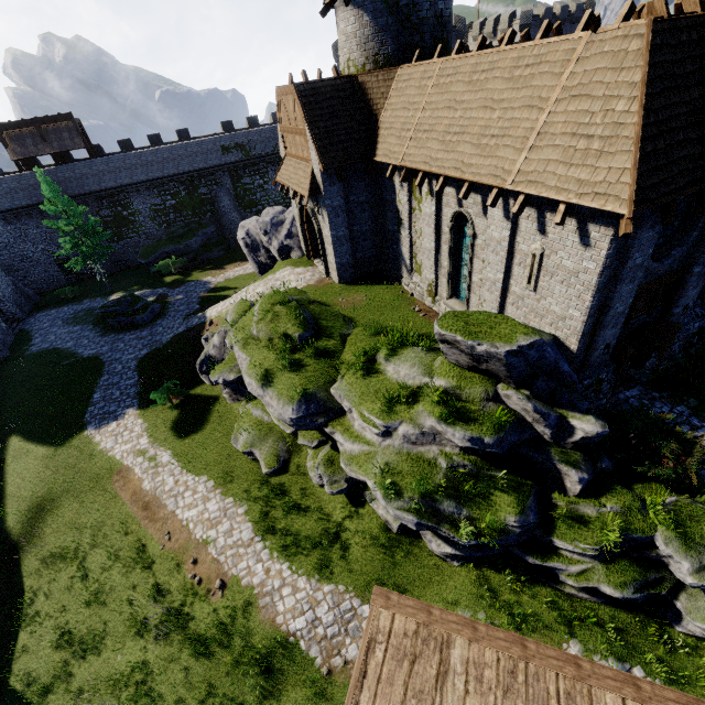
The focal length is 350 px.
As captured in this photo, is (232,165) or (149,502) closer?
(149,502)

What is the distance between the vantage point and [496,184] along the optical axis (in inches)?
413

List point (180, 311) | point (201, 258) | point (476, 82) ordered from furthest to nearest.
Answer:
point (201, 258) > point (180, 311) > point (476, 82)

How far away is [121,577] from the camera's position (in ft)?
45.4

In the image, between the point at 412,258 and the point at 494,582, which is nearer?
the point at 494,582

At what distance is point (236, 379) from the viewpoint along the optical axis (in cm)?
1733

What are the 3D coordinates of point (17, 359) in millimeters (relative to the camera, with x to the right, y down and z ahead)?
(-24785, 529, 26047)

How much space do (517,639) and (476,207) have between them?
39.0ft

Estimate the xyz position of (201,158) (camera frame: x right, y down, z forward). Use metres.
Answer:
(-16.09, -20.65, 37.44)

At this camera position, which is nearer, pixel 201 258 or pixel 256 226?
pixel 256 226

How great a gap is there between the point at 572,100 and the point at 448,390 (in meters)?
8.20

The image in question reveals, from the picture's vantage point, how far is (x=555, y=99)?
9.31 meters

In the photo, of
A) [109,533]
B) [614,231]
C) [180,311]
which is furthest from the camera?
[180,311]

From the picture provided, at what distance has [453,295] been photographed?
15.8 meters

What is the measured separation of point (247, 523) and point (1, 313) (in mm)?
33608

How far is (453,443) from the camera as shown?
416 inches

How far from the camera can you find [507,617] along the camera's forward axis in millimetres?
10344

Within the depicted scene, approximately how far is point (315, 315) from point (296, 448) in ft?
19.8

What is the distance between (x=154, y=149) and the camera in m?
35.4

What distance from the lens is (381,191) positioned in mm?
17828

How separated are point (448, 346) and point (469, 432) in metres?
2.49

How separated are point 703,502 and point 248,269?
33624mm

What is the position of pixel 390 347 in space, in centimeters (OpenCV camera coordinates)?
(135, -18, 1254)
